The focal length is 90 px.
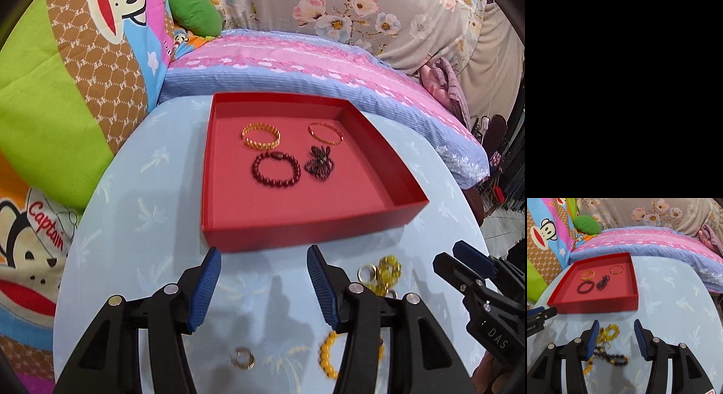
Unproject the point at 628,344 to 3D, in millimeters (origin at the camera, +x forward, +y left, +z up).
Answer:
(162, -9, -92)

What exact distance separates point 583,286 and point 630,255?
0.662 feet

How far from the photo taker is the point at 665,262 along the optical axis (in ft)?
1.17

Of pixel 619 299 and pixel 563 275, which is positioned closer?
pixel 619 299

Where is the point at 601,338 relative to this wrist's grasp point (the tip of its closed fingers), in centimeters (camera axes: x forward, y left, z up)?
(4.1, 3.4, -4.2)

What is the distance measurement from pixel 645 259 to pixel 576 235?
0.69 meters

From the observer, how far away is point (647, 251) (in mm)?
423

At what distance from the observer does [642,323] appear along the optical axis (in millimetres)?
189

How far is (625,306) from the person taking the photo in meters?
0.19

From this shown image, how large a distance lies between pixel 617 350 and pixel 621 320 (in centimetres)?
6.8

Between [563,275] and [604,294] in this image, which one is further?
[563,275]

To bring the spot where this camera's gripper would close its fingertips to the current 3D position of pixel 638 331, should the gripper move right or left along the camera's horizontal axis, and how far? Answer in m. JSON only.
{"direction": "right", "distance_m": 0.026}

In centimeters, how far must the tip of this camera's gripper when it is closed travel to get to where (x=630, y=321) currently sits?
7.4

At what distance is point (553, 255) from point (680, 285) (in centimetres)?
59.3

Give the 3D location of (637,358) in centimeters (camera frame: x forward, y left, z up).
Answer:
(14.0, -2.6, -11.3)

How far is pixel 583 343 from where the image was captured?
7.0cm

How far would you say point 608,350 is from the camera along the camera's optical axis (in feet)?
0.51

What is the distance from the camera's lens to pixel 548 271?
338mm

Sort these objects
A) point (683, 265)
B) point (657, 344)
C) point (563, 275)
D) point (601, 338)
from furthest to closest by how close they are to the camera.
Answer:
1. point (563, 275)
2. point (683, 265)
3. point (601, 338)
4. point (657, 344)

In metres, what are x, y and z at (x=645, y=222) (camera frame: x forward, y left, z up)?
(0.874, -0.274, 0.900)

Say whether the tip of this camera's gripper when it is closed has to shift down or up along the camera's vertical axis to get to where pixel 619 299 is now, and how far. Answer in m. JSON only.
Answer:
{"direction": "up", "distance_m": 0.036}

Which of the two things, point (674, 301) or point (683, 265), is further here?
point (683, 265)

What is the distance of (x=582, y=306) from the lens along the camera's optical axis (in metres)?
0.19

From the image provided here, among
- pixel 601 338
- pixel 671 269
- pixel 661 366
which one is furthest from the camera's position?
pixel 671 269

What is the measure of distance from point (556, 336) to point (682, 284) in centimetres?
39.4

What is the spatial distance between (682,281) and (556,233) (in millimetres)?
694

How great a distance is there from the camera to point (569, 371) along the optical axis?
0.119 ft
